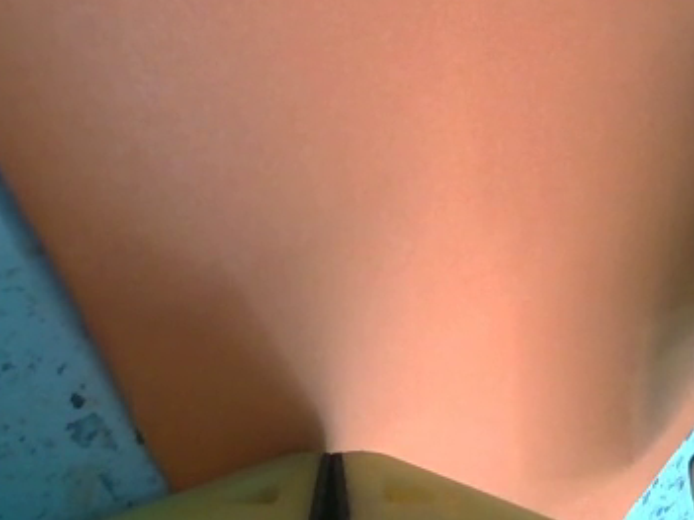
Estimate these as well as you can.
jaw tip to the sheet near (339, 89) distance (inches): 1.9
